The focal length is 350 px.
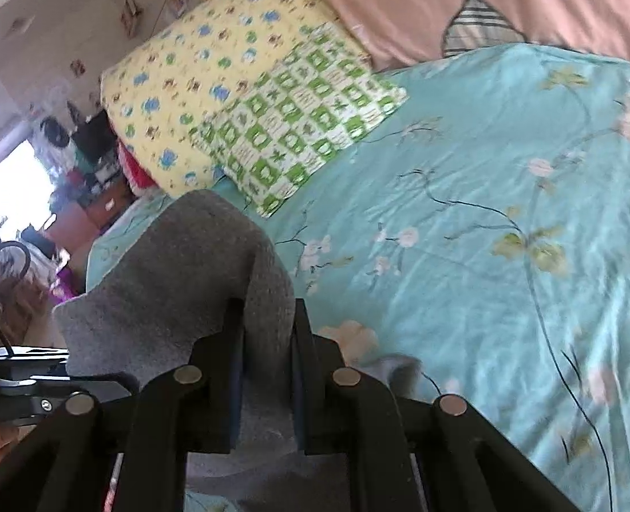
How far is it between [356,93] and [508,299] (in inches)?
18.12

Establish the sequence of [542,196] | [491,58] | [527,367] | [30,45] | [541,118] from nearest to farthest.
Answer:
1. [527,367]
2. [542,196]
3. [541,118]
4. [491,58]
5. [30,45]

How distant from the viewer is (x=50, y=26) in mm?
1863

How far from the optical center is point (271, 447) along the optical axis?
12.3 cm

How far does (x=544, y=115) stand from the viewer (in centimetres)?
35.8

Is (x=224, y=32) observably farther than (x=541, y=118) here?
Yes

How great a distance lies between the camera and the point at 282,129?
1.940 feet

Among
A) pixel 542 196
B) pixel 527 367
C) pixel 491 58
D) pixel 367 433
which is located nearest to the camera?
pixel 367 433

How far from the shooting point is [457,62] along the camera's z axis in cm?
49.4

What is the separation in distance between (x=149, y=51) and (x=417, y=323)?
0.757 meters

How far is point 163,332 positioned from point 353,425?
84mm

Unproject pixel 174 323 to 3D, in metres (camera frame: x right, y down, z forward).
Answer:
(-0.050, 0.026, 0.121)

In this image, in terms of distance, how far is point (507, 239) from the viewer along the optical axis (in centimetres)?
30.4

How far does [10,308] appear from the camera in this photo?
3220 mm

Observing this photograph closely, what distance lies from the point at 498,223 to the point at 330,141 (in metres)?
0.362

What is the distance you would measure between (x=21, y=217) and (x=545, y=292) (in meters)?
4.867

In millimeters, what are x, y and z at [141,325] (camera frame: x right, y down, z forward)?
(-65, 28, 122)

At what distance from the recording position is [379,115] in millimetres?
595

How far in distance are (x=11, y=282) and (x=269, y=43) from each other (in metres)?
4.641

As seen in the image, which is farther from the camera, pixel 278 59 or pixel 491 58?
pixel 278 59

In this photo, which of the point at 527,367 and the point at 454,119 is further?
the point at 454,119

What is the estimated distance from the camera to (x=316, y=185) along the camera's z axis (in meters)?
0.568

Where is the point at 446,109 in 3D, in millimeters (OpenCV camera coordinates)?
(213, -220, 494)
